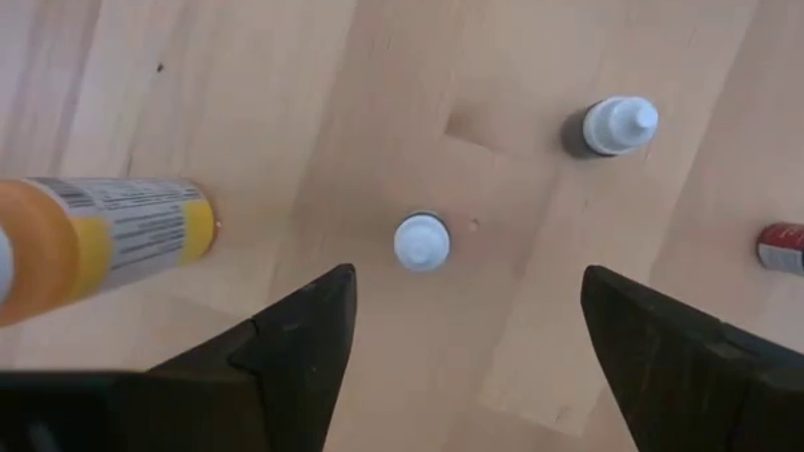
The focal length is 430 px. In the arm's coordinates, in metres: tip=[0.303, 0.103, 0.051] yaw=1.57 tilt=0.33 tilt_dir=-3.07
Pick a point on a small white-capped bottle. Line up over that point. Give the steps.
Small white-capped bottle: pixel (422, 241)
Spot straight below the gripper: (456, 266)
Gap right in the picture ≈ -0.012 m
Gap up in the picture ≈ 0.013 m
Picture right, in the arm's axes = (cos(yaw), sin(yaw)) = (cos(1.57), sin(1.57)) = (0.001, 1.000)
Picture up, in the arm's axes = (-sin(yaw), cos(yaw)) = (-1.000, 0.001)
Move = gap right × picture right + gap up × picture up = -0.012 × (0.001, 1.000) + 0.013 × (-1.000, 0.001) = (-0.013, -0.012) m
New position = tip + move = (0.303, 0.103) + (-0.013, -0.012) = (0.290, 0.091) m
Distance to move = √((-0.013)² + (-0.012)²) = 0.018 m
Lined up already (within 0.02 m)? 0.018 < 0.02, so yes
